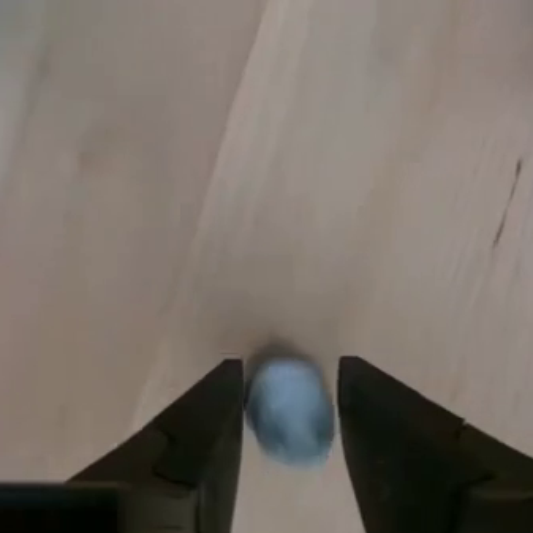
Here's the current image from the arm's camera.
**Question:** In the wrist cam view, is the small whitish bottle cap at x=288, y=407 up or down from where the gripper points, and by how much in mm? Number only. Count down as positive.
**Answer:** 6

